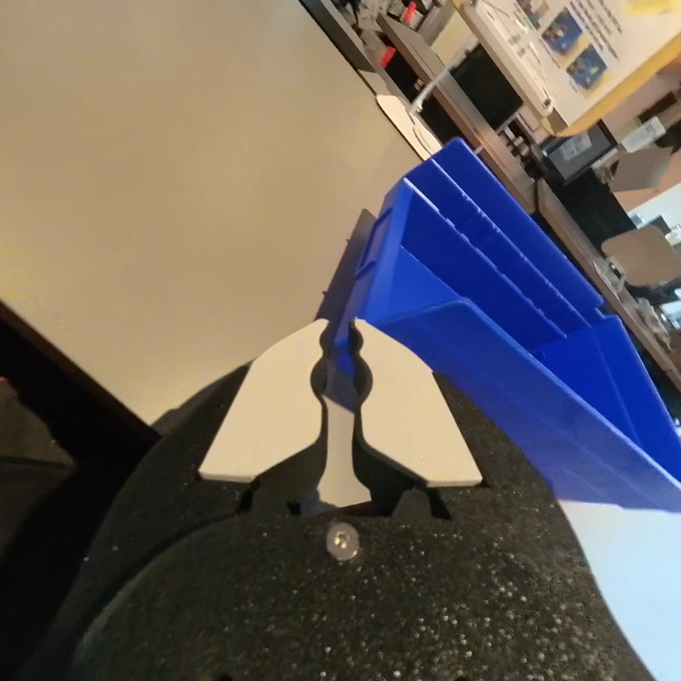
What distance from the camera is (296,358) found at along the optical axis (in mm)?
97

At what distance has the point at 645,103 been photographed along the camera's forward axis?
451.3 centimetres

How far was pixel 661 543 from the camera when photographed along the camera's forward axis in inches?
16.52

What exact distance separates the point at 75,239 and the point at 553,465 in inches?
12.53

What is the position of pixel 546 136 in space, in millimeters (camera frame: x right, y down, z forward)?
(3522, -3486, 4888)

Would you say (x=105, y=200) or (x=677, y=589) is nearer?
(x=105, y=200)

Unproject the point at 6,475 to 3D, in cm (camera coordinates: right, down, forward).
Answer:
(-16.5, 6.7, 14.1)

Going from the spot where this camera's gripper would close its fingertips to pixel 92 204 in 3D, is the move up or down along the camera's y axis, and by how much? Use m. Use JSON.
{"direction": "up", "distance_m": 0.060}

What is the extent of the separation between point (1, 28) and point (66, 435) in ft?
0.763

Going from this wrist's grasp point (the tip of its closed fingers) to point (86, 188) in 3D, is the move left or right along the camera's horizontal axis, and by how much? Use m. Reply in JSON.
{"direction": "left", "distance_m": 0.133}

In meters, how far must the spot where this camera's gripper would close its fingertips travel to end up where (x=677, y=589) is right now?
0.621

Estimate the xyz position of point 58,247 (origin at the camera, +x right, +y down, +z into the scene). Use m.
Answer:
(-0.130, -0.043, 0.132)

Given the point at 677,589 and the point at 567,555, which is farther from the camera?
the point at 677,589

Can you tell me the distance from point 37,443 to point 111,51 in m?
0.261

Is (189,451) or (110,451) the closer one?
(189,451)

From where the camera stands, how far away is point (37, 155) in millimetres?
143

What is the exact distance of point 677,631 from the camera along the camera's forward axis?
33.0 centimetres

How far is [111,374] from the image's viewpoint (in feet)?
0.404

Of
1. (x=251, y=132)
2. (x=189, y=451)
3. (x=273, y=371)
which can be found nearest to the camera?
(x=189, y=451)

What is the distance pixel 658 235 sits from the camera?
1.418m

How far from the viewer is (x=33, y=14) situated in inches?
6.86

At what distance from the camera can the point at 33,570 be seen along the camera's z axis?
0.419 feet

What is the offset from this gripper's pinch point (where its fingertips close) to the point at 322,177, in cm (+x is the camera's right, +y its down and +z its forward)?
(-1.8, -15.3, 14.4)

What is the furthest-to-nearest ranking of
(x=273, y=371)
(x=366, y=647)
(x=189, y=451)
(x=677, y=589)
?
(x=677, y=589) > (x=273, y=371) > (x=189, y=451) > (x=366, y=647)

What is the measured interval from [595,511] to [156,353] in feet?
1.510

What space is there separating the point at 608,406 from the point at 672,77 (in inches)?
295.87

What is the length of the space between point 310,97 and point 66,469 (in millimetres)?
429
